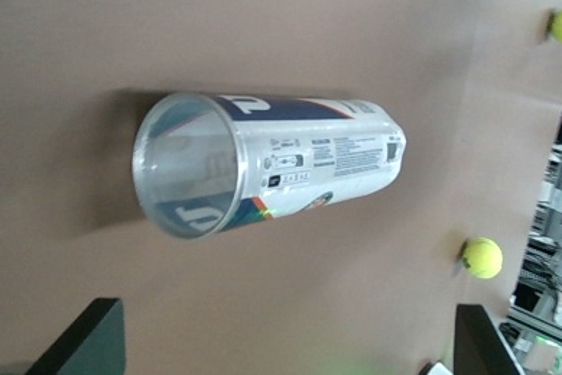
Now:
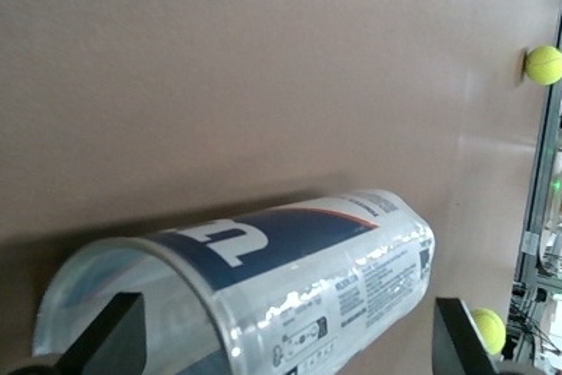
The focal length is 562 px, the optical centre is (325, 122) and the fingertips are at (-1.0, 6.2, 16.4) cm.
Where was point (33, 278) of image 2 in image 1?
[135, 112]
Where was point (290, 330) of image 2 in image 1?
[277, 153]
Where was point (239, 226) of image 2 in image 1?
[254, 98]
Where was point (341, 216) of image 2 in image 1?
[326, 107]
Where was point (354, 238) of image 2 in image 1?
[332, 120]
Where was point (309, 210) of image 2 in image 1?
[306, 102]
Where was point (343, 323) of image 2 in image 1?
[315, 164]
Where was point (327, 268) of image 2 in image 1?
[307, 130]
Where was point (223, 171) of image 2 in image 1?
[253, 69]
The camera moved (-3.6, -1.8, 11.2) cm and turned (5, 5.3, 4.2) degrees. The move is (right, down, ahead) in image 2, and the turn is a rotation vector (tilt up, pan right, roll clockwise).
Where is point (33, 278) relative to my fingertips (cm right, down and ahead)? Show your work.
Same point in image 1: (135, 112)
Lens distortion: small
Corrected for the turn = (135, 112) rotated by (-5, -5.3, -4.2) degrees = (76, 178)
Disparity in y = 178 - 278 = -100 px
Pixels from centre = 178 - 122 = 56 px
Depth = (focal length * move down - pixels from centre * move ahead) / disparity = (562 * (-1.8) - 56 * 11.2) / (-100) = (-1011.6 - 627.2) / (-100) = -1638.8 / (-100) = 16.4 cm
Right of the camera = (x - centre x) * depth / focal length = (33 - 325) * 16.4 / 562 = -8.5 cm
Down from the camera = (y - centre y) * depth / focal length = (278 - 122) * 16.4 / 562 = 4.6 cm
Offset = (right, down, depth) - fingertips = (-8.5, 4.6, 16.4) - (-1.0, 6.2, 16.4) = (-7.5, -1.6, 0.0) cm
Would the fingertips close on that exact spot? no
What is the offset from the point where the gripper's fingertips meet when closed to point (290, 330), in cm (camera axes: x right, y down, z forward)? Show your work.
Same point in image 1: (277, 153)
Lens distortion: small
Corrected for the turn = (277, 153) rotated by (-5, -5.3, -4.2) degrees = (228, 209)
Disparity in y = 209 - 330 = -121 px
Pixels from centre = 209 - 122 = 87 px
Depth = (focal length * move down - pixels from centre * move ahead) / disparity = (562 * (-1.8) - 87 * 11.2) / (-121) = (-1011.6 - 974.4) / (-121) = -1986 / (-121) = 16.4 cm
Right of the camera = (x - centre x) * depth / focal length = (290 - 325) * 16.4 / 562 = -1.0 cm
Down from the camera = (y - centre y) * depth / focal length = (330 - 122) * 16.4 / 562 = 6.1 cm
Offset = (right, down, depth) - fingertips = (-1.0, 6.1, 16.4) - (-1.0, 6.2, 16.4) = (0.0, -0.1, 0.0) cm
Would the fingertips close on that exact spot? yes
